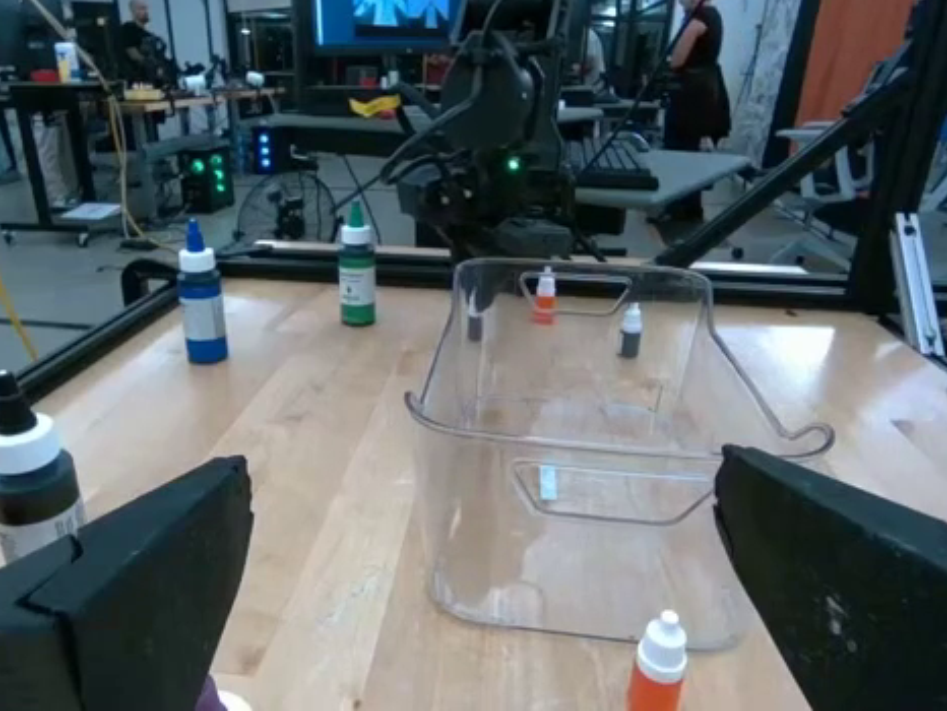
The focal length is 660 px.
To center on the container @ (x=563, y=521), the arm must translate right.
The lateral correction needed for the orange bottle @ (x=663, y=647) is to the right.
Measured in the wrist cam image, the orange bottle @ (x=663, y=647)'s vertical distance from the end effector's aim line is 12.4 centimetres down.
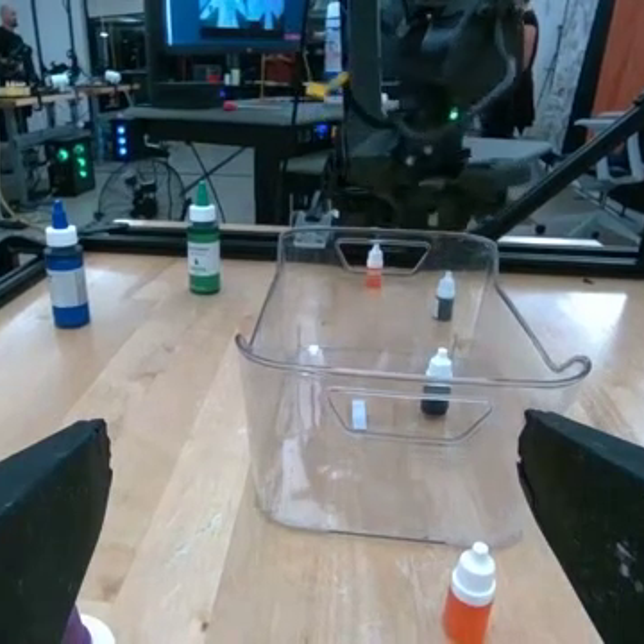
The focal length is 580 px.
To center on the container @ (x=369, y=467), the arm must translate right.
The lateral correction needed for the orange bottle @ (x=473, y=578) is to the right.
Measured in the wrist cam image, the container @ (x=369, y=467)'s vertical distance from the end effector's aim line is 10.2 centimetres down.
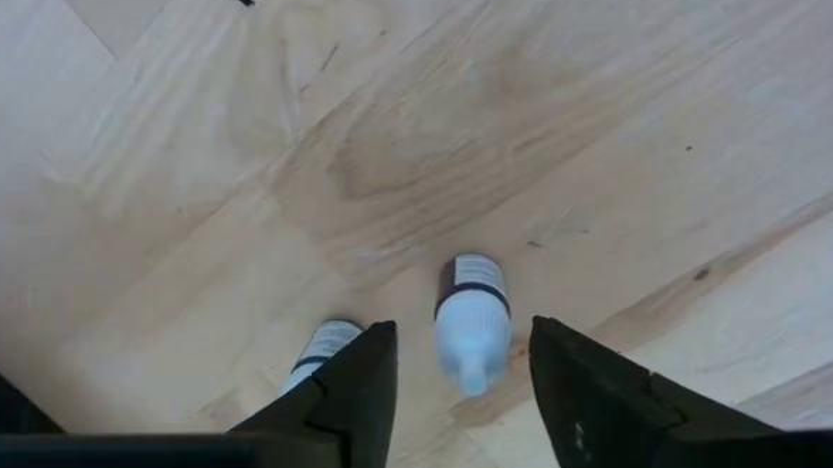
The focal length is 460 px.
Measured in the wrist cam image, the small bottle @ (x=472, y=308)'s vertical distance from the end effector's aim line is 0.8 centimetres up.
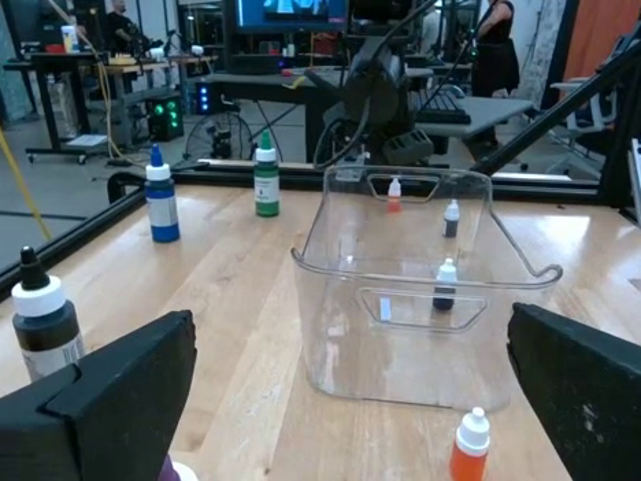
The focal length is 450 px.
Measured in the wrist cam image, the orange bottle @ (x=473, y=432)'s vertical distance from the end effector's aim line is 12.0 centimetres down.
